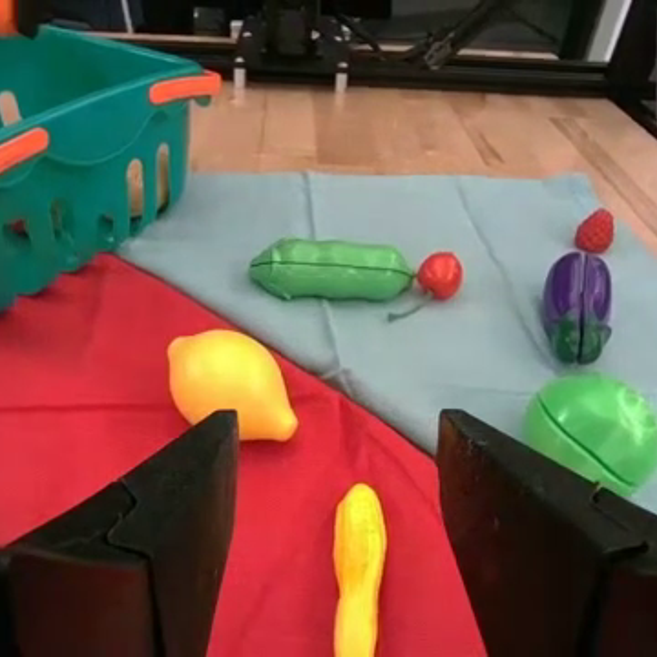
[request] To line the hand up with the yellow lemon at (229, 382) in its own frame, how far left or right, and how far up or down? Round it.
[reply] left by 0.03 m, then down by 0.04 m
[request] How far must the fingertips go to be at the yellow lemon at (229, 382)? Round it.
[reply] 0.13 m
